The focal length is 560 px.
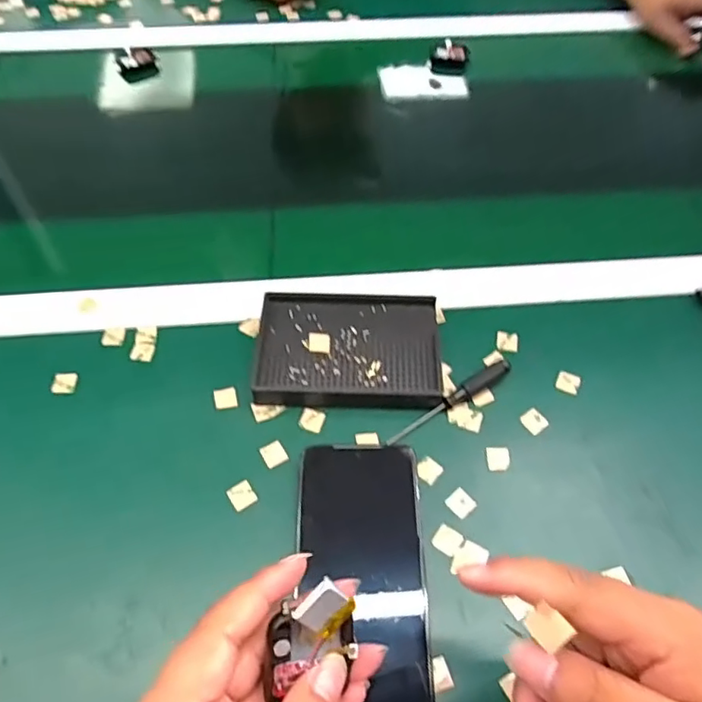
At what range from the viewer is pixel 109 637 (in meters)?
0.329

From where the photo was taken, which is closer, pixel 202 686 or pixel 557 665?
pixel 202 686

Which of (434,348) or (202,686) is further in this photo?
(434,348)

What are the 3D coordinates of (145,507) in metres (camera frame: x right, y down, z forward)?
(-0.136, 0.104, 0.374)

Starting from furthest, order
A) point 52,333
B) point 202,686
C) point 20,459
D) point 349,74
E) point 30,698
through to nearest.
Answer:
point 349,74
point 52,333
point 20,459
point 30,698
point 202,686

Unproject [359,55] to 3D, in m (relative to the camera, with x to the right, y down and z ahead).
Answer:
(0.018, -0.602, 1.146)

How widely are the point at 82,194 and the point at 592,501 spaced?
1017 millimetres

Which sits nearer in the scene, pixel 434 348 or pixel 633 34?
pixel 434 348

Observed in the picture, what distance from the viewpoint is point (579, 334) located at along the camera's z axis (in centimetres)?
44.9

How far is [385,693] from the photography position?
0.993 ft

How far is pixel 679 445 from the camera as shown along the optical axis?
15.70 inches

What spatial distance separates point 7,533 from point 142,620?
108mm

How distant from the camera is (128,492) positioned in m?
0.380

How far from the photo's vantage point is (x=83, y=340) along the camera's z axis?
1.472ft

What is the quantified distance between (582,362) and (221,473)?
283mm

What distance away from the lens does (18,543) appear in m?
0.357

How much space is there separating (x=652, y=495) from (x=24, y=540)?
414mm

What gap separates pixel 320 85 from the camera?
3.901 ft

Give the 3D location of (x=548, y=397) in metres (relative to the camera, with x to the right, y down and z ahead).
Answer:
(0.148, 0.035, 0.421)

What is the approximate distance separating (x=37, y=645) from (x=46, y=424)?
0.147 m

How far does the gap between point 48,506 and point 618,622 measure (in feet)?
1.115

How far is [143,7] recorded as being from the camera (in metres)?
0.779

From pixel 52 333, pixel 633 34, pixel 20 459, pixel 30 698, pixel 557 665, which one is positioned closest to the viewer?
pixel 557 665
